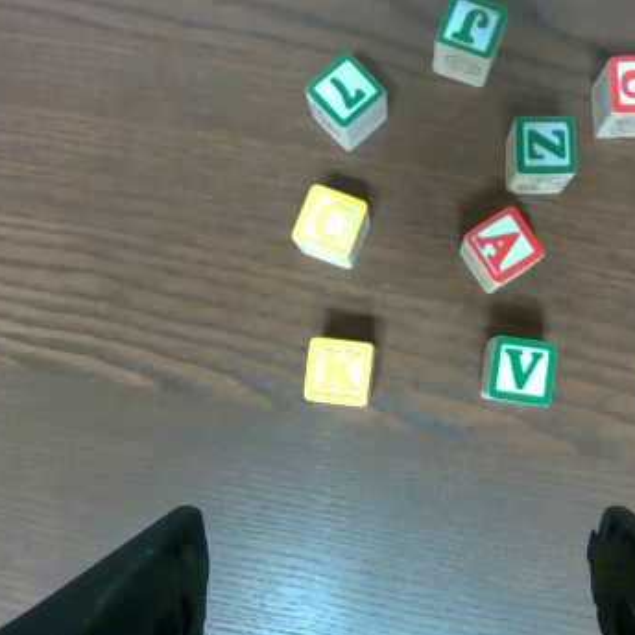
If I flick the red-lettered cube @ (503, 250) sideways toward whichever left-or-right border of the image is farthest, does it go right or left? left
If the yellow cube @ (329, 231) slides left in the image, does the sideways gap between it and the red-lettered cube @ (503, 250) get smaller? no
